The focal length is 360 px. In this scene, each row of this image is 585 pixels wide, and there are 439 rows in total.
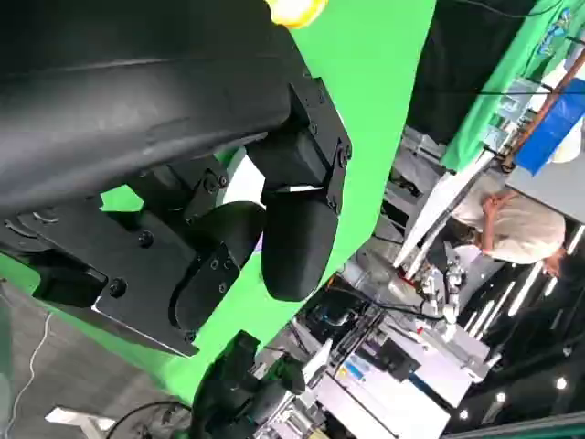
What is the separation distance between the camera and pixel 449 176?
44.95 inches

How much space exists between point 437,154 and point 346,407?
244.5cm

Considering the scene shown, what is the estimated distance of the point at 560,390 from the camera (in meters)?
3.49

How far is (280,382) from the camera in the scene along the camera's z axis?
1.058 ft

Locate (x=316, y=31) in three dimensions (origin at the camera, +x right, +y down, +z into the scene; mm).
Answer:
(18, -177, 332)

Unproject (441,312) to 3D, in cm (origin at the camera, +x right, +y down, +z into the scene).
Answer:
(101.5, 64.9, 253.7)

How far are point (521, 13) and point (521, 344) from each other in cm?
438.3

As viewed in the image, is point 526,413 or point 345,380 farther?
point 526,413

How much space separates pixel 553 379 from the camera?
3597 mm

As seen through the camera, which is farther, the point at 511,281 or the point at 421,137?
the point at 511,281

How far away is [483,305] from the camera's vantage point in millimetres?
4310

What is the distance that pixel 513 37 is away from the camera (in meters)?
0.74

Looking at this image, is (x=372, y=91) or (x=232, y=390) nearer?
(x=232, y=390)

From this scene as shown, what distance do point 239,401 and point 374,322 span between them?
8.519 feet

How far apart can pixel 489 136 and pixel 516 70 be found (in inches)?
8.27

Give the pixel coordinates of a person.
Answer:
(512, 230)

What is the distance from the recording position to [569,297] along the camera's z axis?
3.82 meters

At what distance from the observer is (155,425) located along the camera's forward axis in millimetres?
2102
